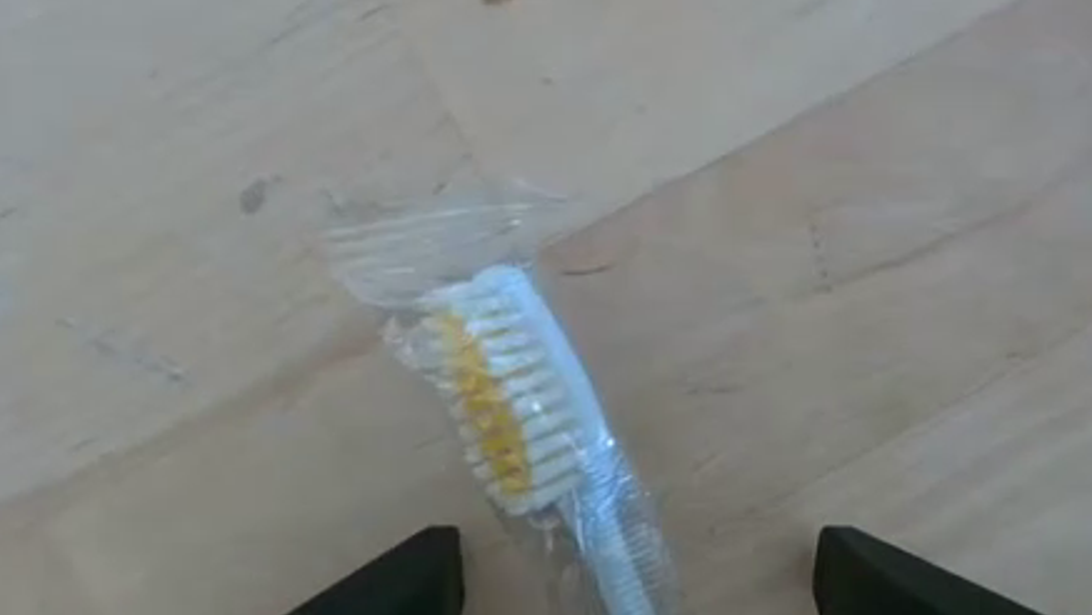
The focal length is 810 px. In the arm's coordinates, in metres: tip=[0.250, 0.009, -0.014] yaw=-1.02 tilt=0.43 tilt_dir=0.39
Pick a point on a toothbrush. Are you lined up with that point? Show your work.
Toothbrush: at (498, 363)
Where the gripper would land: (633, 554)
Error right in the image ≈ -0.018 m
Error up in the image ≈ 0.025 m
Image right, in the arm's axes = (cos(yaw), sin(yaw)) = (cos(-1.02), sin(-1.02)) = (0.523, -0.852)
Image up, in the arm's axes = (-sin(yaw), cos(yaw)) = (0.852, 0.523)
Move = error right × image right + error up × image up = -0.018 × (0.523, -0.852) + 0.025 × (0.852, 0.523) = (0.012, 0.028) m
New position = tip + move = (0.250, 0.009) + (0.012, 0.028) = (0.262, 0.037) m
Distance to move = √(0.012² + 0.028²) = 0.030 m
Lined up (within 0.02 m)? 0.030 ≥ 0.02, so no
